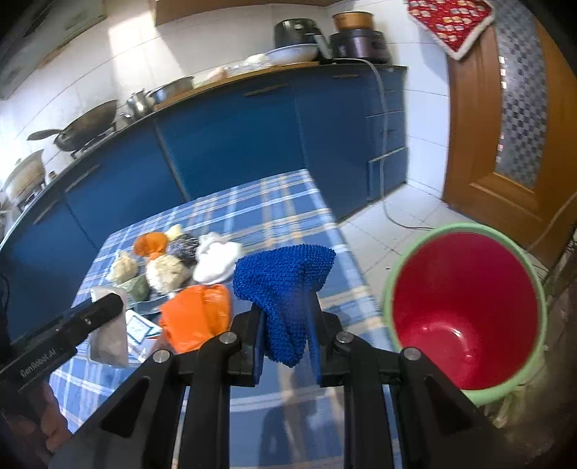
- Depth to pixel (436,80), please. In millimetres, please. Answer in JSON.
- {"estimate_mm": 727}
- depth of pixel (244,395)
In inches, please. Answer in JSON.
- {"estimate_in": 6.2}
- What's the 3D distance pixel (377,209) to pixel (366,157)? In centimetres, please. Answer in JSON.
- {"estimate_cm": 32.5}
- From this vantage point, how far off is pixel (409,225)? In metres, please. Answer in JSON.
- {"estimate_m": 1.046}
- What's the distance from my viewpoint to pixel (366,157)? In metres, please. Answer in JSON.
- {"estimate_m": 1.018}
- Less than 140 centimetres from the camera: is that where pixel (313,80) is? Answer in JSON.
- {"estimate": true}
